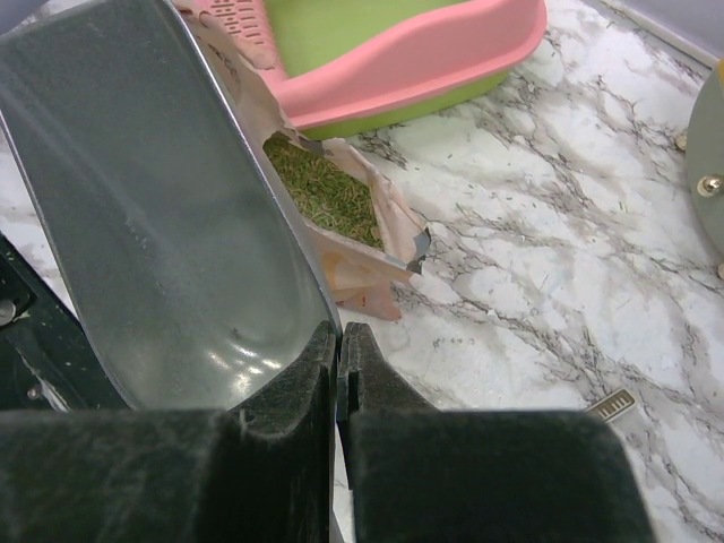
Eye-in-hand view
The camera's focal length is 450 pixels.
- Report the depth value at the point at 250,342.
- ~16.2 cm
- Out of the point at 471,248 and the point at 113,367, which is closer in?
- the point at 113,367
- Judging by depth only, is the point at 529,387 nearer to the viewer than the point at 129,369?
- no
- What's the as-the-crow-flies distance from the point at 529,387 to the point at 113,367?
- ~39.6 cm
